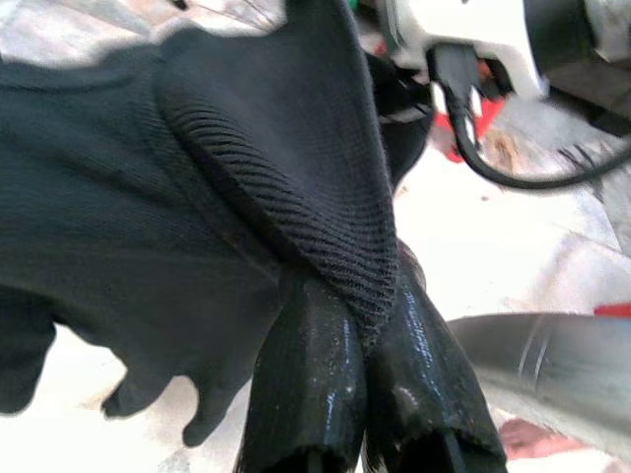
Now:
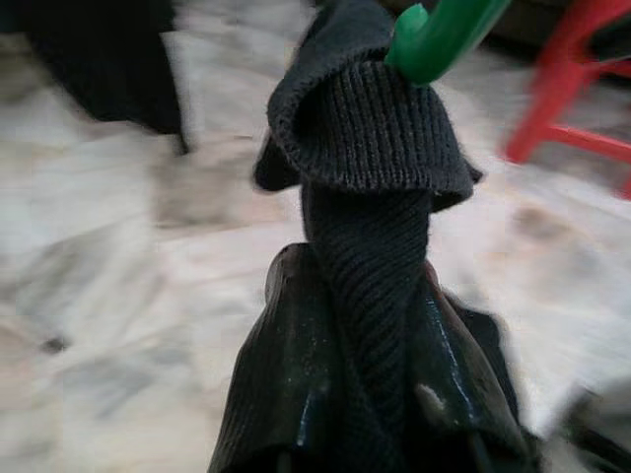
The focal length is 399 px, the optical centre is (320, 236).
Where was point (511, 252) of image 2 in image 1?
hidden
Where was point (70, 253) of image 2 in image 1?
out of view
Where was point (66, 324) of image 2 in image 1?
out of view
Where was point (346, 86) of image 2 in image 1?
moved
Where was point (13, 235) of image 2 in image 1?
out of view
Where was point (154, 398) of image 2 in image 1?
out of view
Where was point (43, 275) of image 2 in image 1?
out of view
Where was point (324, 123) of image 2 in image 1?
moved
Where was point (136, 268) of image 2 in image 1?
out of view
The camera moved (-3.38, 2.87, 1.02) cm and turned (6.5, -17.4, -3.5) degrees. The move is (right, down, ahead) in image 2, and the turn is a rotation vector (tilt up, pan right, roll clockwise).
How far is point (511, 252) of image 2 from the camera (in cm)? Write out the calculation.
In image 1: hidden, so can't triangulate
Estimated depth ≈ 90.3 cm
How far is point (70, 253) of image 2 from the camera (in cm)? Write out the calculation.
In image 1: out of view, so can't triangulate
Estimated depth ≈ 89.6 cm
